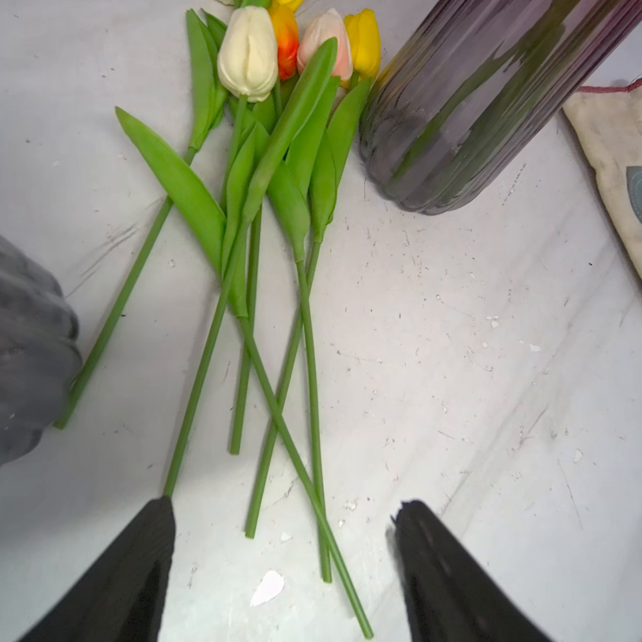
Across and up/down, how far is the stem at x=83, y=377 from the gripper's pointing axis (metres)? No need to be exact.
Left by 0.11 meters and down by 0.02 meters.
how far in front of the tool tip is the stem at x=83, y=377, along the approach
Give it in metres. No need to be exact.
Approximately 0.09 meters.
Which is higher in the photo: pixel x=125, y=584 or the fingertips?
The fingertips.
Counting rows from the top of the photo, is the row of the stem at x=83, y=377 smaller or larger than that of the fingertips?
Smaller.
